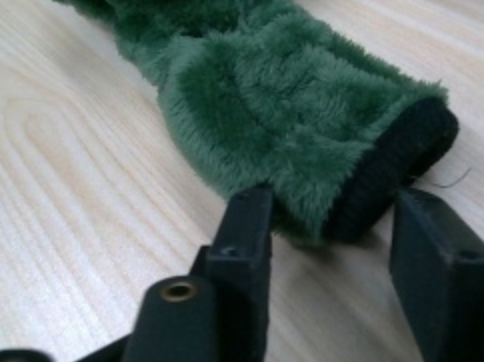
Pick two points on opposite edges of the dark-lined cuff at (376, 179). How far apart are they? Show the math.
Actual span ≈ 4.1 cm
Edge pixels: (322, 234), (447, 109)
Span in the image = √((447 − 322)² + (234 − 109)²) = 177 px
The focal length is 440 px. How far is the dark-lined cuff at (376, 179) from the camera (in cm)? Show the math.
Depth = focal length × actual span ÷ span in the image = 440 × 4.1 ÷ 177 = 10.2 cm
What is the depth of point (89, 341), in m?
0.117
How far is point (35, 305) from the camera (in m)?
0.125
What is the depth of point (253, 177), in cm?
9.9
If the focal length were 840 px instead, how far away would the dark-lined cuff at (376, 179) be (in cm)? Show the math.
Depth = focal length × actual span ÷ span in the image = 840 × 4.1 ÷ 177 = 19.5 cm
